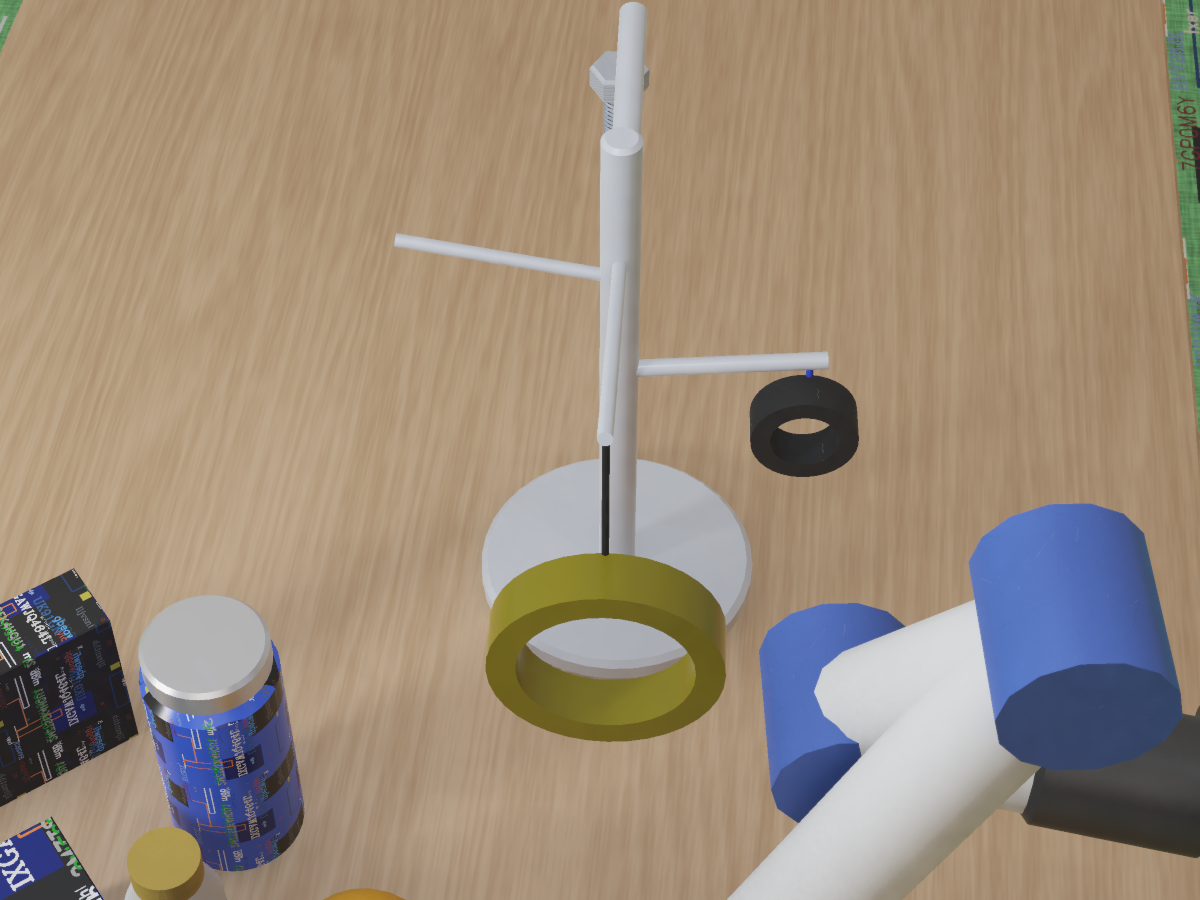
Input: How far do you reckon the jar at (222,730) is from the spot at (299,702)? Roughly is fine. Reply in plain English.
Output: About 15 centimetres apart.
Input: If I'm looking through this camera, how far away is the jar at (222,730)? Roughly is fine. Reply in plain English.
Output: Depth: 100 centimetres.
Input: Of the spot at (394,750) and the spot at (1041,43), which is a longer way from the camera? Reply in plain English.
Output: Farther: the spot at (1041,43)
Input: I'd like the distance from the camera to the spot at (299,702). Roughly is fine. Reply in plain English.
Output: The camera is 115 centimetres from the spot at (299,702).
